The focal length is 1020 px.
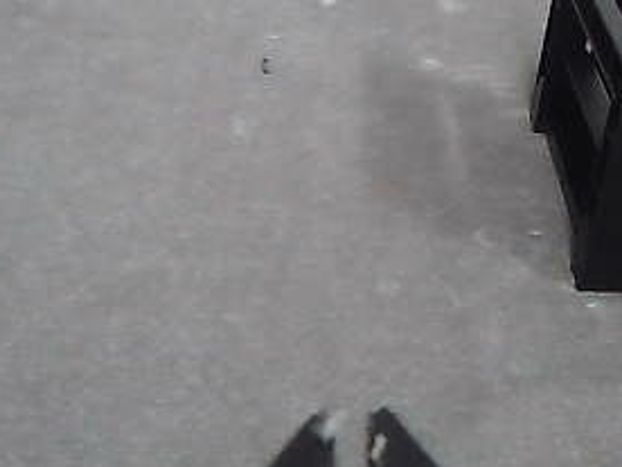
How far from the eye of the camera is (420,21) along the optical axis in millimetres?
518

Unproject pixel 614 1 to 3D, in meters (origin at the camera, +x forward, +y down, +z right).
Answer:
(0.344, -0.079, 0.104)

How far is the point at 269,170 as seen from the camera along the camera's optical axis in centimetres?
39.3

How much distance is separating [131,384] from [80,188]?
0.351ft

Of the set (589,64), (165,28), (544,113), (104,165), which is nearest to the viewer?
(589,64)

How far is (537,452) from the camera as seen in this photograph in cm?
27.9

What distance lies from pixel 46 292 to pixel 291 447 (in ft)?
0.758

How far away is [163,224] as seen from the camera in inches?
14.19

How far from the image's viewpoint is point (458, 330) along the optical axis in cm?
32.0

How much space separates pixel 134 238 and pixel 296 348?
0.256 ft

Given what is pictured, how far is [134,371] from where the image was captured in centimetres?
29.9

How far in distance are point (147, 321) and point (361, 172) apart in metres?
0.115

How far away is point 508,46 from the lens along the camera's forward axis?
49.6 cm

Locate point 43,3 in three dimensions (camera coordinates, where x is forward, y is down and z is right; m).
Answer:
(0.512, -0.114, -0.132)

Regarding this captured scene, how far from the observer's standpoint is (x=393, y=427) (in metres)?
0.124

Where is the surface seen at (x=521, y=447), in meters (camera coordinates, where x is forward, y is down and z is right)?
(0.280, 0.059, 0.058)

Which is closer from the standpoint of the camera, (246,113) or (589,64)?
(589,64)

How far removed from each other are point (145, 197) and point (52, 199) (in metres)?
0.032

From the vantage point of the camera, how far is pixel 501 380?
0.302 meters

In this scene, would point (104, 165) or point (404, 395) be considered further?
point (104, 165)

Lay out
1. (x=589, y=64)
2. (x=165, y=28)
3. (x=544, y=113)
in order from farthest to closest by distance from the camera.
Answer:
1. (x=165, y=28)
2. (x=544, y=113)
3. (x=589, y=64)

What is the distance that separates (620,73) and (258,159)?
14.9 centimetres

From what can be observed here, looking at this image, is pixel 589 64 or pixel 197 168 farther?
pixel 197 168
